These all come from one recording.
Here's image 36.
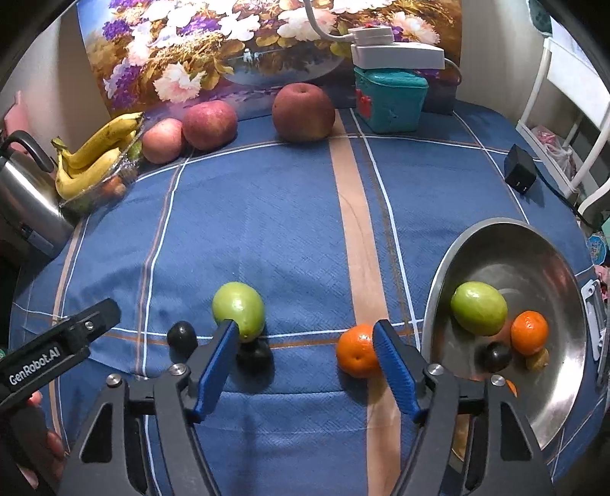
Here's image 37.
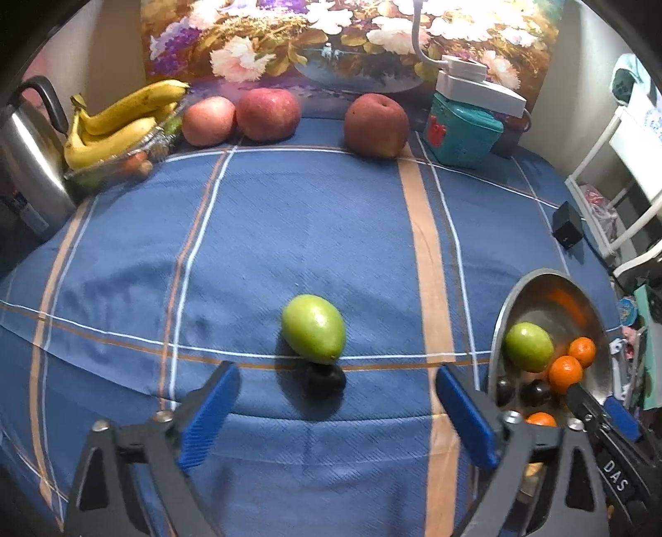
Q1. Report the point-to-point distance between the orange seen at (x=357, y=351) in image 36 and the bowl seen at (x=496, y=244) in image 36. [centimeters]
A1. It comes to 16.8 cm.

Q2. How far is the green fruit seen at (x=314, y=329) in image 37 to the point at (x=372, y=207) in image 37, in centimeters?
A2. Around 13.8 cm.

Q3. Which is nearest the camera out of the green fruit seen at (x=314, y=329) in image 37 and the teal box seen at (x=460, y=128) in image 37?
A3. The green fruit, I think.

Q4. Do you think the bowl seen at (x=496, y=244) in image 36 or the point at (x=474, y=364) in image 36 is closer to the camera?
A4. The point at (x=474, y=364) in image 36 is nearer the lens.

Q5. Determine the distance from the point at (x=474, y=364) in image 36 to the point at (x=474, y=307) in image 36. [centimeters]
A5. 5.6 cm

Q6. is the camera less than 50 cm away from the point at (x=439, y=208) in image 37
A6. Yes.

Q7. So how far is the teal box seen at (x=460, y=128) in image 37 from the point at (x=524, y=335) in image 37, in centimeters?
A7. 23.2 cm

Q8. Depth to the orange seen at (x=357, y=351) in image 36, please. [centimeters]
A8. It's 13.4 cm away.

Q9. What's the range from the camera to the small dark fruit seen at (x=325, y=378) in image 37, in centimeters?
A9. Roughly 15.0 cm.

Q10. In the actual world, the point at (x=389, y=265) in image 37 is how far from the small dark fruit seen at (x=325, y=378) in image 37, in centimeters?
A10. Roughly 10.4 cm in a straight line.

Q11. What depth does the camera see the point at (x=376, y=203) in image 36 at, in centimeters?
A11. Somewhere near 20.7 cm.

